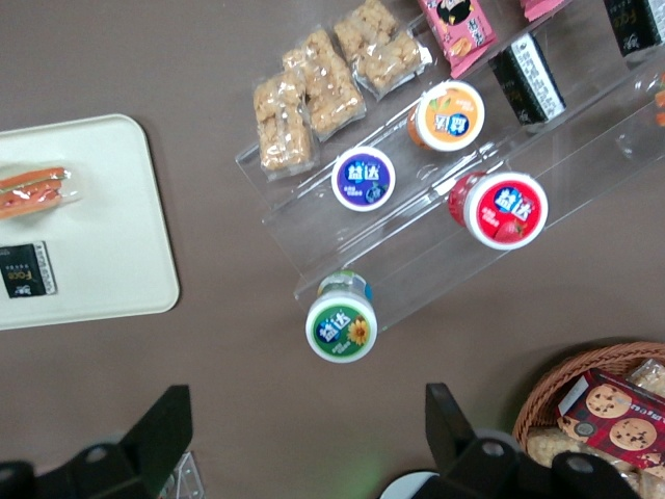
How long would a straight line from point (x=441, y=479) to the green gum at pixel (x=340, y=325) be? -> 22.4cm
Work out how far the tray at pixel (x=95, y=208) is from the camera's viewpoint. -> 53.7cm
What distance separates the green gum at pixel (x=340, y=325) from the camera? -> 30.3cm
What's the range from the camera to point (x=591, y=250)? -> 51.0cm
